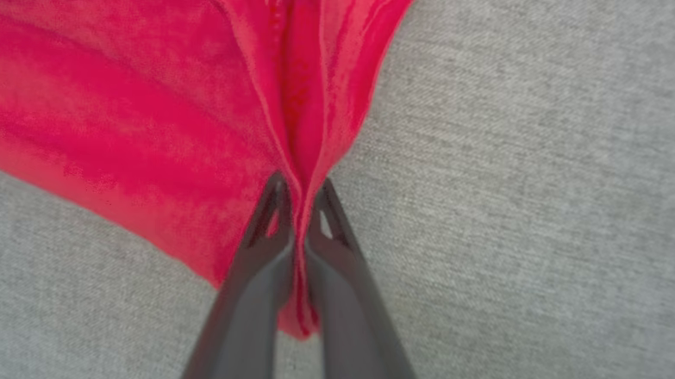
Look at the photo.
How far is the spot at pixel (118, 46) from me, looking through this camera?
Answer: 4.4 inches
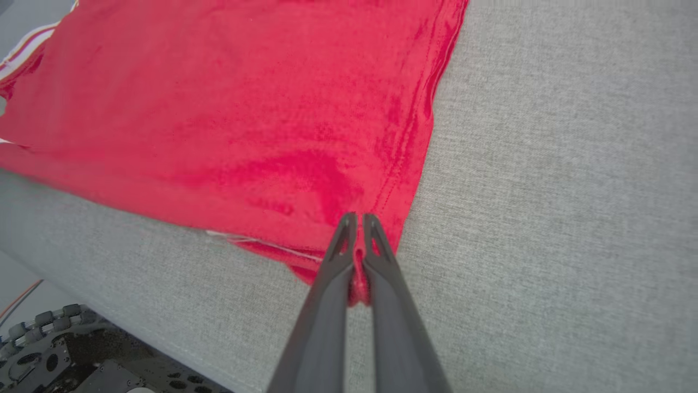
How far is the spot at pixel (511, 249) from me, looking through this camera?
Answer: 5.2 inches
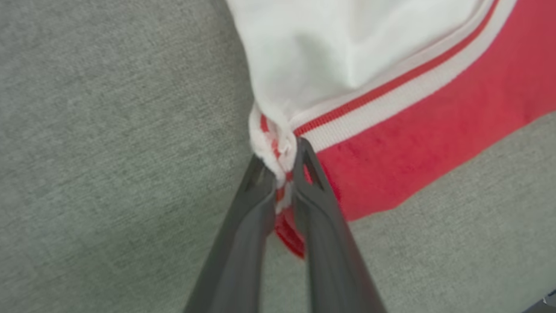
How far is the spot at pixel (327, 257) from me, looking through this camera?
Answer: 2.6 inches
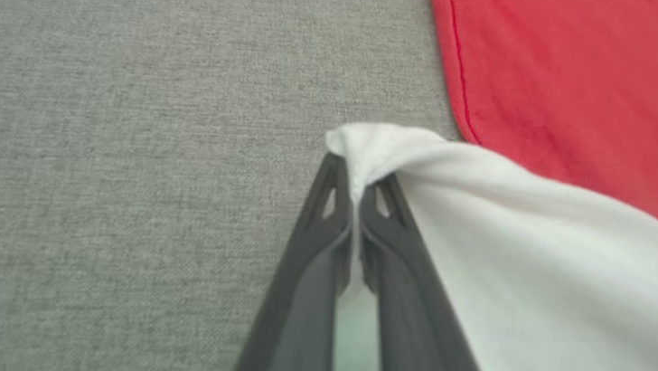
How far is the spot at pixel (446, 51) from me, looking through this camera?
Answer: 6.9 inches
